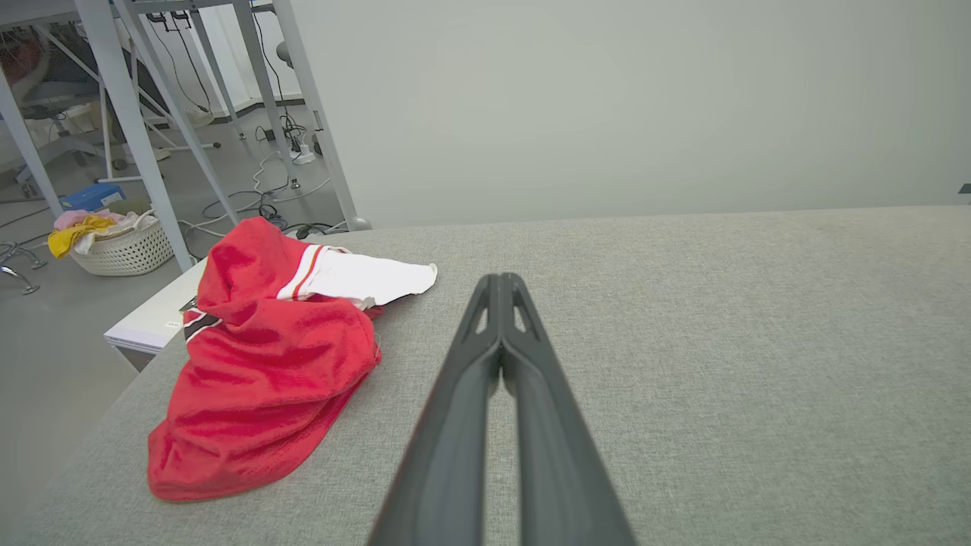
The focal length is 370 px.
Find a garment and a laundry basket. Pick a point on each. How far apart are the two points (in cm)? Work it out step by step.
Garment: pixel (284, 353), depth ~ 23.8 cm
Laundry basket: pixel (130, 252), depth ~ 103.7 cm
Difference in the image plane ~ 90.1 cm
Depth difference = 103.7 - 23.8 = 79.9 cm
Distance = sqrt(difference in the image plane**2 + depth difference**2) = sqrt(90.1**2 + 79.9**2) = 120.4 cm
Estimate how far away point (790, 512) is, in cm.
18.7
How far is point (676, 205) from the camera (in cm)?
67.6
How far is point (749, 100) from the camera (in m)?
0.559
